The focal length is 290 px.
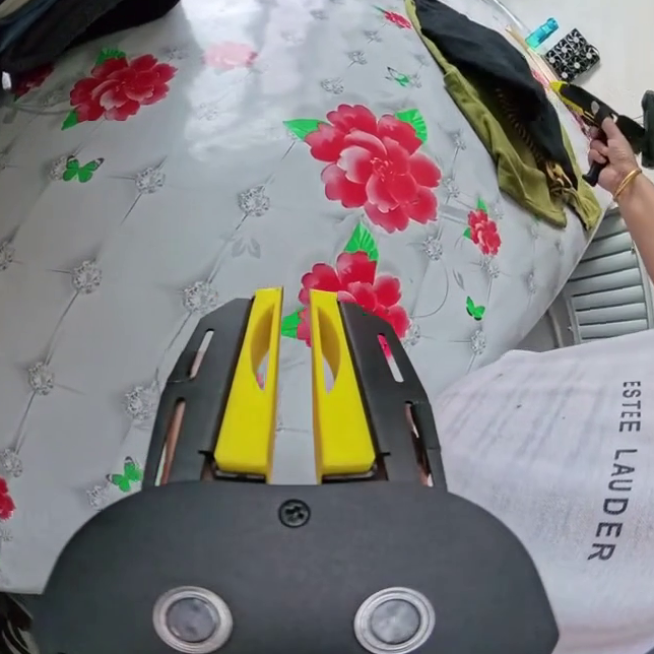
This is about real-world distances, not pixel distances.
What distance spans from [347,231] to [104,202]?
23.5 centimetres

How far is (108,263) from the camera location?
0.623 feet

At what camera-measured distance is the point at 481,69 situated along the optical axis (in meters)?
0.357

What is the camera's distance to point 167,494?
0.159ft

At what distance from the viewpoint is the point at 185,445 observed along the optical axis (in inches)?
2.47

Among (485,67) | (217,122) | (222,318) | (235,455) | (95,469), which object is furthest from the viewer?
(485,67)

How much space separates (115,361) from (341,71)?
1.417ft

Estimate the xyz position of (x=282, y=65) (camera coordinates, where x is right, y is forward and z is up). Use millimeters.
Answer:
(-48, 255, 323)

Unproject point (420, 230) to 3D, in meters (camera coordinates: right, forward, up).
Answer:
(0.108, 0.300, 0.106)

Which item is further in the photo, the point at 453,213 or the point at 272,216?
the point at 453,213

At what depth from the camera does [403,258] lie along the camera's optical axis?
28.9 centimetres

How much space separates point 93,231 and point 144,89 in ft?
0.576

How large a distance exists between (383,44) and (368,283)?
1.422 ft

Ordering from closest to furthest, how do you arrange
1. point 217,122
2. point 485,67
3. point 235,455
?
1. point 235,455
2. point 217,122
3. point 485,67

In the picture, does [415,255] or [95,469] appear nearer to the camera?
[95,469]

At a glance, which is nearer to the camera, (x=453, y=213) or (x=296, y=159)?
(x=296, y=159)

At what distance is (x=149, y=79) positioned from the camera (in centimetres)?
19.7

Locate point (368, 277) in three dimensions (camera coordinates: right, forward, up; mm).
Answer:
(41, 273, 47)

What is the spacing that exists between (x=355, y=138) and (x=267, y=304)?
0.275 m

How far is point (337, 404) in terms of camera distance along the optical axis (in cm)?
7.8

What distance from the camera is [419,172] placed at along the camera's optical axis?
30.8 cm

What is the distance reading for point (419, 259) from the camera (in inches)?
11.67

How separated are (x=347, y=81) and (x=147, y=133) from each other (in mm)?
263
